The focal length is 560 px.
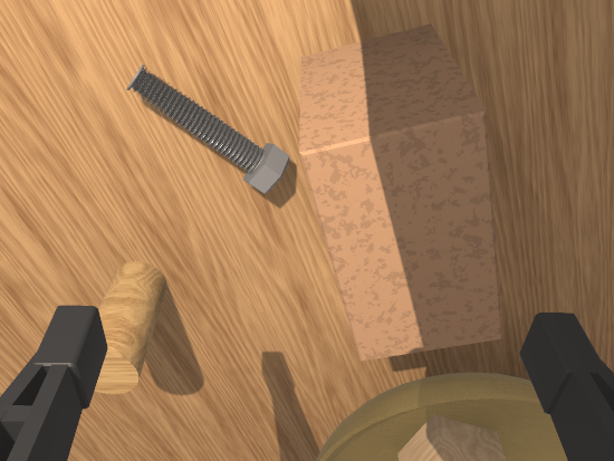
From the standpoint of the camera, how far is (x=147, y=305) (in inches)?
10.07

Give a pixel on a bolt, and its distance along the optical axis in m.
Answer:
(214, 132), 0.216 m

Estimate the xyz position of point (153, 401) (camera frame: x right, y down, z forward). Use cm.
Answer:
(-9.3, 10.4, 33.7)

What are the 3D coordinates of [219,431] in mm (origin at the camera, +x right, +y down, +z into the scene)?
(-56, 128, 354)

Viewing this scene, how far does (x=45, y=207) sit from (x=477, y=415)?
26.6cm

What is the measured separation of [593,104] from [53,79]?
0.706 feet

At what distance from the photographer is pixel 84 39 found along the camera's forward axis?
208 mm

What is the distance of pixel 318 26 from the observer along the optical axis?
20.6 centimetres

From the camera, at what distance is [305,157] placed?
0.15 m

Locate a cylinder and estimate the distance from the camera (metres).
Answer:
[128, 324], 0.241 metres

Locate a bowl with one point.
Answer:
[390,435]

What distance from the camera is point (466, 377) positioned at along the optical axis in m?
0.28

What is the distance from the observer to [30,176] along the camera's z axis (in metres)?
0.24

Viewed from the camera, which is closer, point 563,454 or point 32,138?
point 32,138

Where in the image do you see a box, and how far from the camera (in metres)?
[402,192], 0.157 metres

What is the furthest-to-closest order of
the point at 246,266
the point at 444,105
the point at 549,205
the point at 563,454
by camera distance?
the point at 563,454
the point at 246,266
the point at 549,205
the point at 444,105

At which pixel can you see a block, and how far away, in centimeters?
[453, 458], 31.6 centimeters

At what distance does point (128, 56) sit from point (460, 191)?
0.14 metres

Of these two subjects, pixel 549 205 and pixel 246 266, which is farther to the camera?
pixel 246 266

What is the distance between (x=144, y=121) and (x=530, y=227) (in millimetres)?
179

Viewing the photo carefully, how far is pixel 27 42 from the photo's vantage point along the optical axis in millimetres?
209

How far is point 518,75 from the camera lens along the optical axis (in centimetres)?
21.8
